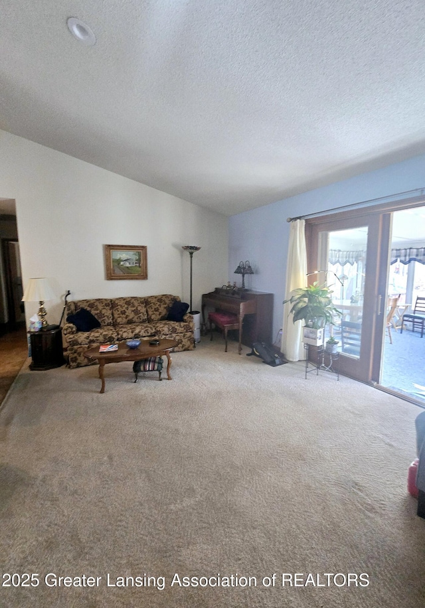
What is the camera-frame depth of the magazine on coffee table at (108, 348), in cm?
319.3
